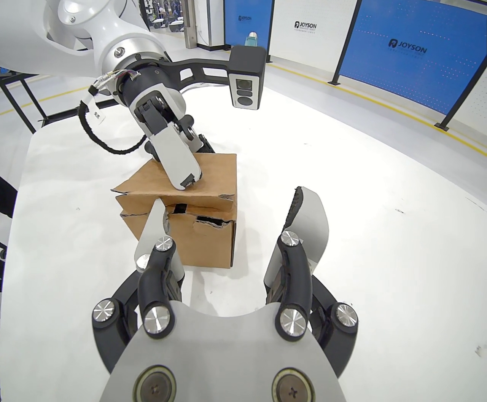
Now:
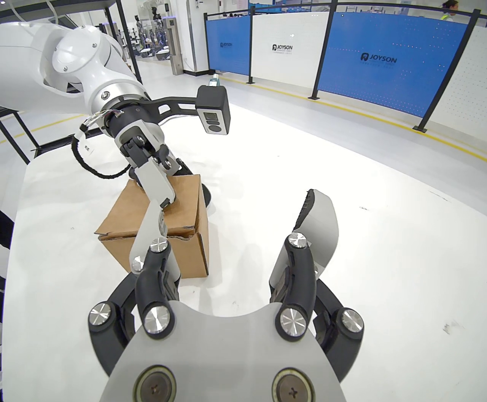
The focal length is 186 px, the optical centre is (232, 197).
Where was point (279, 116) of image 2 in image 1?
[295, 100]
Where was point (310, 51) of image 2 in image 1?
[335, 31]
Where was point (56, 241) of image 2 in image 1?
[60, 222]
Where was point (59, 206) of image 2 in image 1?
[65, 182]
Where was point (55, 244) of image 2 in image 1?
[60, 225]
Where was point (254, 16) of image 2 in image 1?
out of view
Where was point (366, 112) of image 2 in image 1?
[388, 103]
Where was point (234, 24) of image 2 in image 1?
out of view
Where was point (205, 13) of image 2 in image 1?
out of view
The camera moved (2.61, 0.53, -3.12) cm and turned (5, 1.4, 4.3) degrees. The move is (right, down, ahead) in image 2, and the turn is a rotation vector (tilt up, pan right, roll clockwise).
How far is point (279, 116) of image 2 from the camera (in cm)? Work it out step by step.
Match in image 1: (295, 100)
Lens distortion: small
Corrected for the turn = (295, 100) rotated by (-5, -1.4, -4.3) degrees = (281, 116)
Disparity in x = 281 − 279 = 2 px, too small to triangulate
Estimated depth ≈ 208.3 cm
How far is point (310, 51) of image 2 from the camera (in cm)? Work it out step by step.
Match in image 1: (335, 31)
Lens distortion: too large to triangulate
Estimated depth ≈ 219.5 cm
